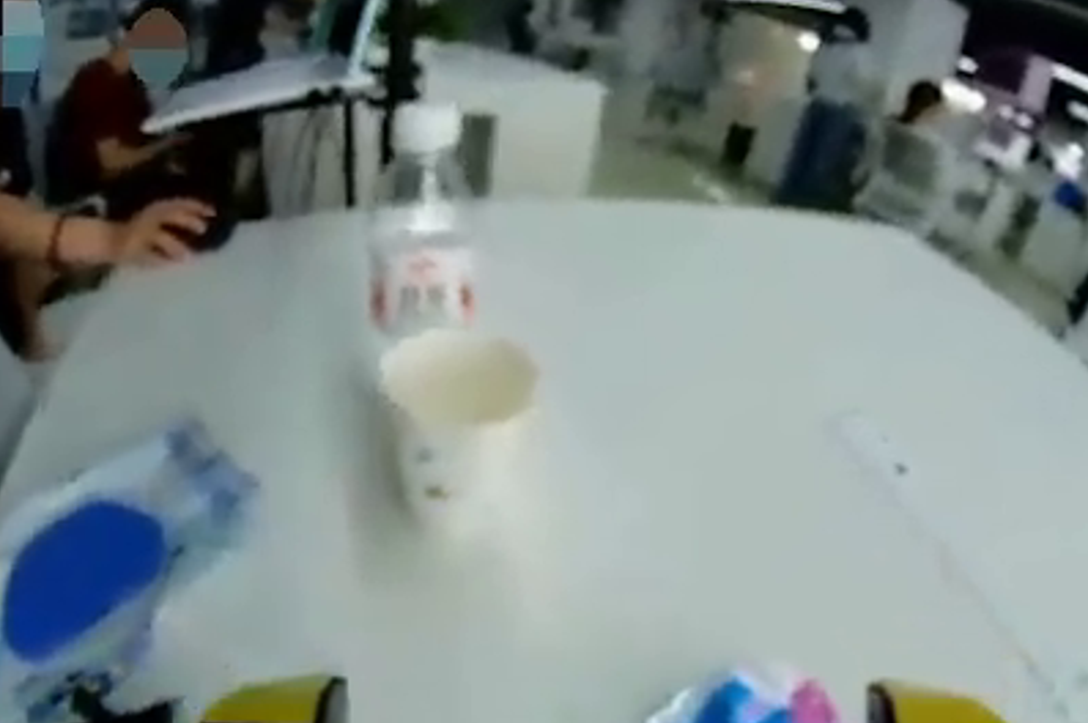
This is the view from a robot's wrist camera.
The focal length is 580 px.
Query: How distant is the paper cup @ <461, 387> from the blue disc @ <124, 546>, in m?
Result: roughly 0.192 meters
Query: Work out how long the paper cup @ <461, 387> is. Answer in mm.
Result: roughly 91 millimeters
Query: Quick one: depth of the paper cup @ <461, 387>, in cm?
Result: roughly 27.2 centimeters
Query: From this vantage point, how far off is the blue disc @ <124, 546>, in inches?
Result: roughly 8.2 inches
